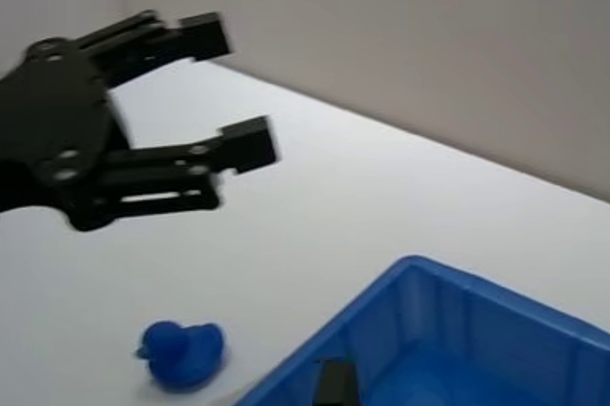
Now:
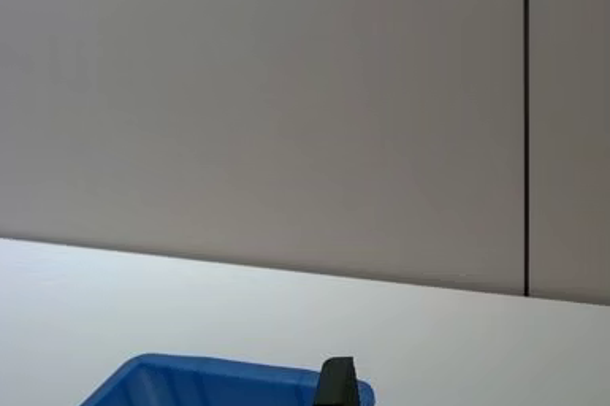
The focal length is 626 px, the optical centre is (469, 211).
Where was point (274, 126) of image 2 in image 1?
[572, 21]
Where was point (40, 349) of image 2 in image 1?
[307, 208]
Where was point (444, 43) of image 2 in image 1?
out of view
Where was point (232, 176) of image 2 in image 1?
[509, 68]
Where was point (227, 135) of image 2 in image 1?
[515, 23]
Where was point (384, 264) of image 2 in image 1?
out of view
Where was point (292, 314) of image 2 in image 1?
[548, 233]
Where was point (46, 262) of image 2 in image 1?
[316, 119]
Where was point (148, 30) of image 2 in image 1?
out of view
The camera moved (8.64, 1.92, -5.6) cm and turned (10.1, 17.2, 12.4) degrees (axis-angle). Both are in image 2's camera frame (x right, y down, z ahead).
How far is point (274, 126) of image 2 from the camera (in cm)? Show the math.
Match in image 1: (572, 21)
Lens distortion: small
Corrected for the turn = (572, 21) rotated by (-10.1, -17.2, -12.4) degrees = (353, 139)
Shift in x = 353 - 274 = 79 px
Pixels from centre = 353 - 469 = -116 px
Depth = (focal length × move right - pixels from centre × move ahead) / shift = (626 × 8.64 - (-116) × (-5.6)) / 79 = (5408.64 - 649.6) / 79 = 4759.04 / 79 = 60.2 cm
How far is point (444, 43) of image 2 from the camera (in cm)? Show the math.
Match in image 1: out of view, so can't triangulate
Depth ≈ 51.7 cm
